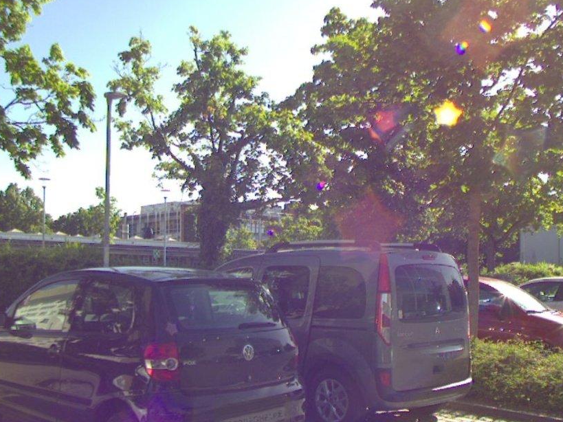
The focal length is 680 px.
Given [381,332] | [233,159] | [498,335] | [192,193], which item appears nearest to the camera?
[381,332]

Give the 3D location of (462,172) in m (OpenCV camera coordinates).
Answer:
(2.36, -0.46, 9.36)

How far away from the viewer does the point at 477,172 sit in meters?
9.03

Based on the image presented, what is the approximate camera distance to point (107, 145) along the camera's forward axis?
1300 cm

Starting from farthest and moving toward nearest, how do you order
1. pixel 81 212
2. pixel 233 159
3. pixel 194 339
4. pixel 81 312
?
pixel 81 212
pixel 233 159
pixel 81 312
pixel 194 339

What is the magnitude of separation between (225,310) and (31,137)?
11.1 metres

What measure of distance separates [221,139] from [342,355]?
40.0 feet

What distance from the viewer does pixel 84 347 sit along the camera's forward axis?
16.1 feet

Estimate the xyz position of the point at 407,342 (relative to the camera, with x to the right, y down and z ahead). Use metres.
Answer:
(1.16, 1.19, 6.45)

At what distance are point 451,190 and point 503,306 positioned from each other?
6.80 feet

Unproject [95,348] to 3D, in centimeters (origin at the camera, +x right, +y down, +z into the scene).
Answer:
(-136, 96, 483)

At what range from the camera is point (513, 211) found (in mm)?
29185

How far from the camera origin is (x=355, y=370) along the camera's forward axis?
6479mm

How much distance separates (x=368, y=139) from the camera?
20578mm

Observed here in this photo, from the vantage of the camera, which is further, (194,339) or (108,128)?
(108,128)

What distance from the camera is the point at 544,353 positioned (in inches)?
335

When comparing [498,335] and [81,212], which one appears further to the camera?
[81,212]

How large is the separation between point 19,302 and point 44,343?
673 mm

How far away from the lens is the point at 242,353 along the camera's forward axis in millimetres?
4724

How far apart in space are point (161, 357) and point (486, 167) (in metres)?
5.79

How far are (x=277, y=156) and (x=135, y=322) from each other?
38.2 ft

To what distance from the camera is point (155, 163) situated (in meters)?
18.2

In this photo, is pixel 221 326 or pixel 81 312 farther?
pixel 81 312
